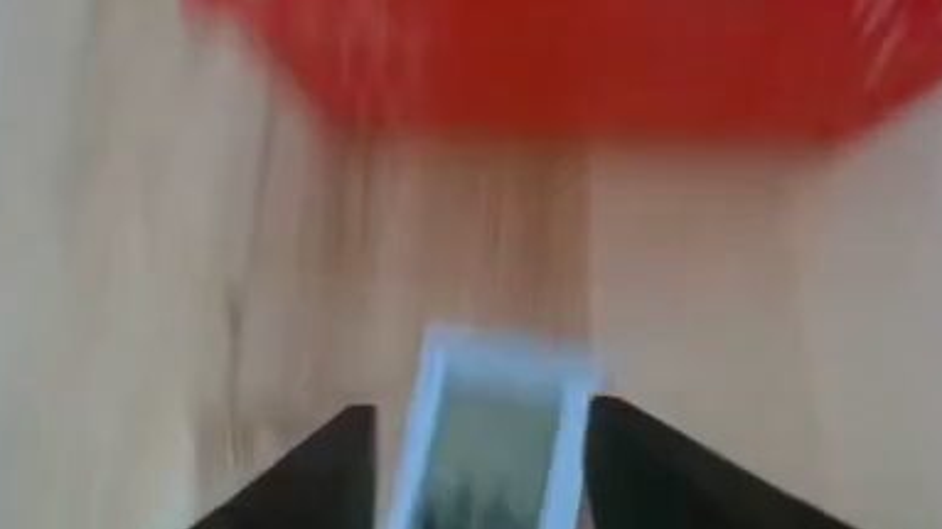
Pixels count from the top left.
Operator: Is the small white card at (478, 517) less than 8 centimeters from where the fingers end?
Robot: Yep.
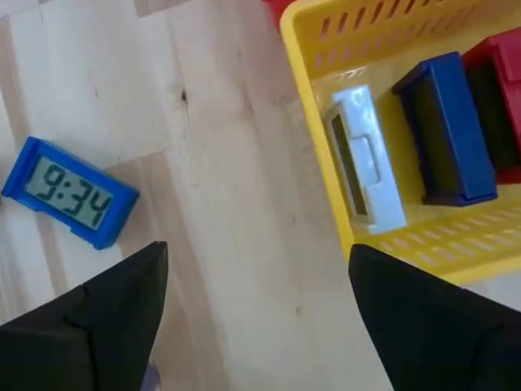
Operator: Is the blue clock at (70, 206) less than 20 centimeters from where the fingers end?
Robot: Yep.
